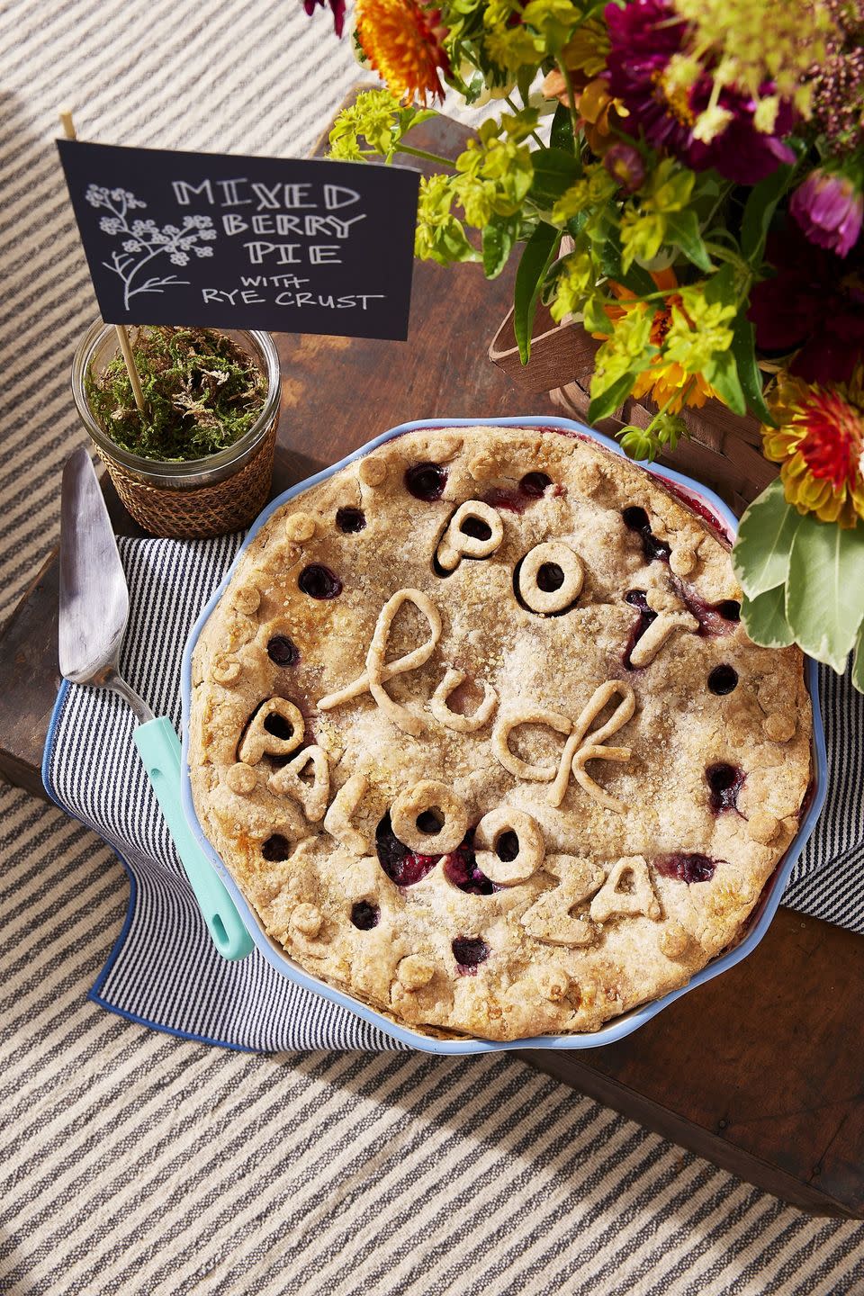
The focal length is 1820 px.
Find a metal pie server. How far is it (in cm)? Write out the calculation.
Position in the image: (99, 669)
Endpoints: (64, 471), (227, 957)
Apparent size = √((227 − 64)² + (957 − 471)²) = 513 px
True size ≈ 23.9 cm
Distance from the camera = focal length × true size ÷ apparent size = 1820 × 23.9 ÷ 513 = 84.8 cm
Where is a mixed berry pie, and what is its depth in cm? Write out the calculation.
Position in the image: (495, 733)
Endpoints: (267, 525), (728, 945)
Apparent size = √((728 − 267)² + (945 − 525)²) = 624 px
True size ≈ 26.3 cm
Distance from the camera = focal length × true size ÷ apparent size = 1820 × 26.3 ÷ 624 = 76.7 cm
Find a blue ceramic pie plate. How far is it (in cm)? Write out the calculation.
Position in the image: (625, 1019)
Endpoints: (398, 427), (600, 1045)
Apparent size = √((600 − 398)² + (1045 − 427)²) = 650 px
True size ≈ 26.9 cm
Distance from the camera = focal length × true size ÷ apparent size = 1820 × 26.9 ÷ 650 = 75.3 cm
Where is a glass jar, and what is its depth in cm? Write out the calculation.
Position in the image: (186, 481)
Endpoints: (73, 364), (259, 509)
Apparent size = √((259 − 73)² + (509 − 364)²) = 236 px
True size ≈ 10.5 cm
Distance from the camera = focal length × true size ÷ apparent size = 1820 × 10.5 ÷ 236 = 81.0 cm
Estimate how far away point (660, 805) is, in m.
0.767
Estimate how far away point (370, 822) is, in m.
0.764
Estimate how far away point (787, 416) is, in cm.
67.1
